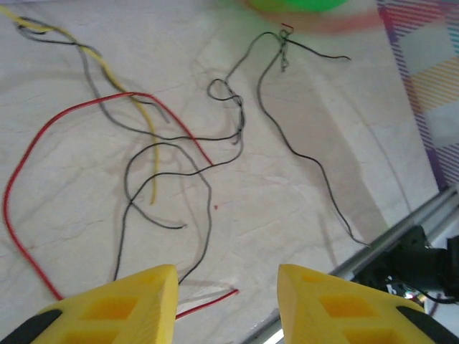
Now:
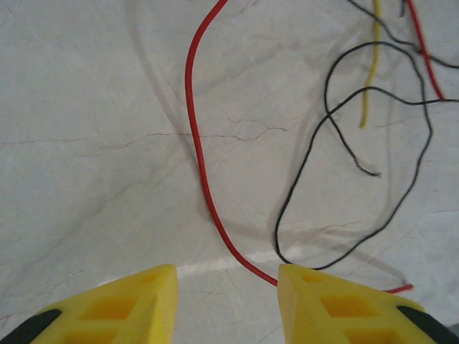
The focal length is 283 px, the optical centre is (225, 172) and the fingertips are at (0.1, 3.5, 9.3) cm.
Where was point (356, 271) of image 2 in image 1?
[190, 296]
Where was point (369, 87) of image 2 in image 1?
[156, 174]
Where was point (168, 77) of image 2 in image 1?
out of view
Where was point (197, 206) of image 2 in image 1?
[44, 295]
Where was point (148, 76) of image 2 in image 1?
out of view
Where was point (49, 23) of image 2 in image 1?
out of view
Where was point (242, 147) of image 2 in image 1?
[70, 243]
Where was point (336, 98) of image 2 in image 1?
[136, 187]
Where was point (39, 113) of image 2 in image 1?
out of view
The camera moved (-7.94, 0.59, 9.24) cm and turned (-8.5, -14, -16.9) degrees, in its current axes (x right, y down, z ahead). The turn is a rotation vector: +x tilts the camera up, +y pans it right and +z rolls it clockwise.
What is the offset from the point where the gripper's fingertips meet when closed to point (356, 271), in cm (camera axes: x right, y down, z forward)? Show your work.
Match in image 1: (190, 296)
Lens distortion: small
Corrected for the turn = (190, 296) rotated by (8.5, 14, 16.9) degrees = (232, 243)
Parallax in x = 232 - 356 = -124 px
Pixels from centre = 232 - 225 = 7 px
Depth = (focal length * move right - pixels from centre * move ahead) / parallax = (283 * (-7.94) - 7 * 9.24) / (-124) = (-2247.02 - 64.68) / (-124) = -2311.7 / (-124) = 18.6 cm
Right of the camera = (x - centre x) * depth / focal length = (356 - 225) * 18.6 / 283 = 8.6 cm
Down from the camera = (y - centre y) * depth / focal length = (271 - 172) * 18.6 / 283 = 6.5 cm
Offset = (right, down, depth) - fingertips = (8.6, 6.5, 18.6) - (0.1, 3.5, 9.3) = (8.5, 3.0, 9.3) cm
If I closed now, would that point be between the fingertips? no
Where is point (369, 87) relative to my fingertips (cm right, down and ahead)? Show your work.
Match in image 1: (156, 174)
Lens distortion: small
Corrected for the turn = (156, 174) rotated by (8.5, 14, 16.9) degrees = (234, 123)
Parallax in x = 234 - 369 = -135 px
Pixels from centre = 234 - 225 = 9 px
Depth = (focal length * move right - pixels from centre * move ahead) / parallax = (283 * (-7.94) - 9 * 9.24) / (-135) = (-2247.02 - 83.16) / (-135) = -2330.18 / (-135) = 17.3 cm
Right of the camera = (x - centre x) * depth / focal length = (369 - 225) * 17.3 / 283 = 8.8 cm
Down from the camera = (y - centre y) * depth / focal length = (87 - 172) * 17.3 / 283 = -5.2 cm
Offset = (right, down, depth) - fingertips = (8.8, -5.2, 17.3) - (0.1, 3.5, 9.3) = (8.7, -8.7, 8.0) cm
If I closed now, would that point be between the fingertips? no
